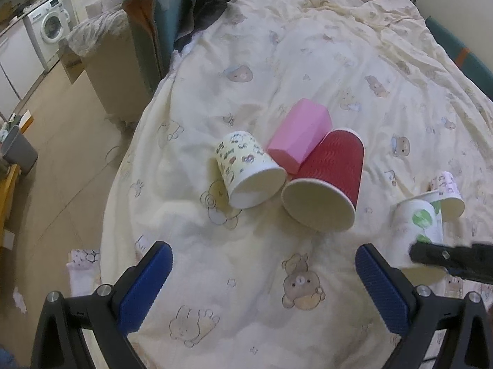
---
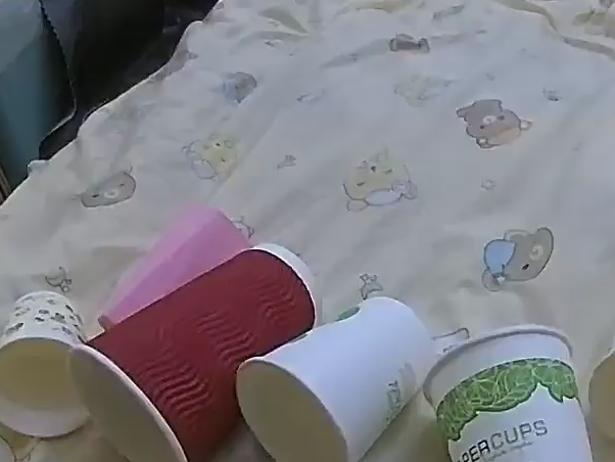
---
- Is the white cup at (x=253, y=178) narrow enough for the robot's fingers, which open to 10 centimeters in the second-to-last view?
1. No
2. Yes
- 2
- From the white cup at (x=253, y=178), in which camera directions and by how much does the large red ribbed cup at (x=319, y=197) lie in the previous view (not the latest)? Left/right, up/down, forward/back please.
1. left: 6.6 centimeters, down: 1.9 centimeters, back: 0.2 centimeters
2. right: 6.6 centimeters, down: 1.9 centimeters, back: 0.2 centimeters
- 2
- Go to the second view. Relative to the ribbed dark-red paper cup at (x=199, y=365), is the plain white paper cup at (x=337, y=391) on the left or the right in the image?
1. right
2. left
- 1
